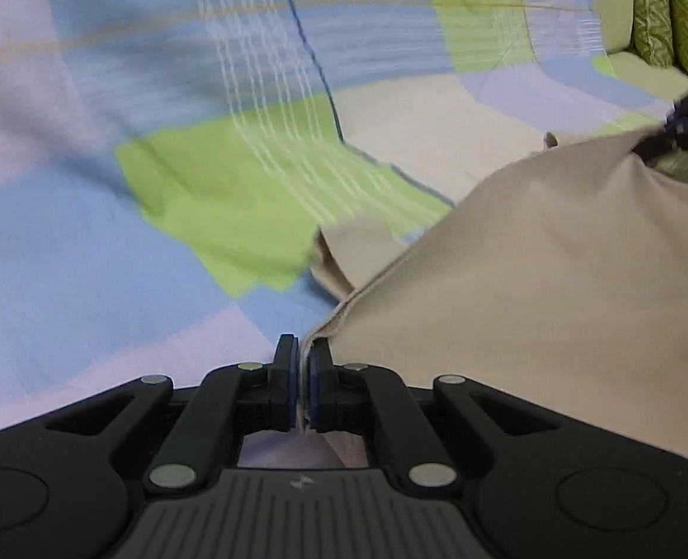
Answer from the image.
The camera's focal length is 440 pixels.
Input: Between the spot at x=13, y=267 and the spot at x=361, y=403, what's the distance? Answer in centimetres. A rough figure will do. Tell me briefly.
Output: The distance of the spot at x=13, y=267 from the spot at x=361, y=403 is about 22 cm.
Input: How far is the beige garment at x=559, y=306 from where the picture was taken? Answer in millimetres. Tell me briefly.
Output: Looking through the camera, the beige garment at x=559, y=306 is about 192 mm away.
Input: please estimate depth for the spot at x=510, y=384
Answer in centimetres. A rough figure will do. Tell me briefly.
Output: The z-distance from the camera to the spot at x=510, y=384 is 17 cm.
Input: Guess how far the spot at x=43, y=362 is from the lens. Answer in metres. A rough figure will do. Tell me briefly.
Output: Seen from the camera, the spot at x=43, y=362 lies at a depth of 0.18 m.
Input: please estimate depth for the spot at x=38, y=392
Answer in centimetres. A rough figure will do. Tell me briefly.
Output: The spot at x=38, y=392 is at a depth of 16 cm.
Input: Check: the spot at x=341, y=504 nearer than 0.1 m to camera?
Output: yes
